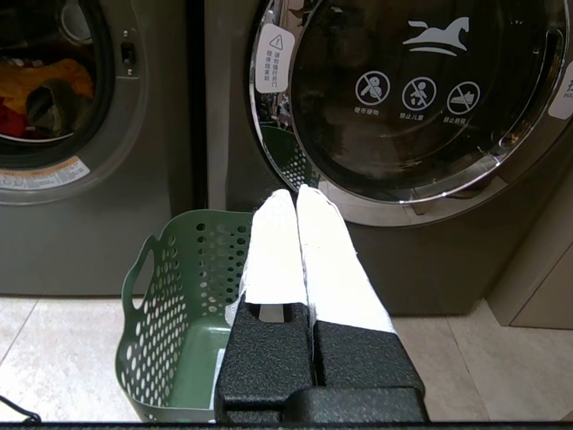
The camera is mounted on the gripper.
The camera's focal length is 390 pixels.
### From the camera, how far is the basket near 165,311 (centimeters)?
71.8 centimeters.

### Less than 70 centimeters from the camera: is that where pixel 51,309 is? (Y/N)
N.

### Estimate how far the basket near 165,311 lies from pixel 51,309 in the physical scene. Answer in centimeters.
35.1 centimeters.

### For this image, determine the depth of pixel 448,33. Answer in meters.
0.574 meters.

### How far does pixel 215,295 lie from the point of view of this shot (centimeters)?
85.4 centimeters.

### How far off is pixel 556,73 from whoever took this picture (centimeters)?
61.4 centimeters.

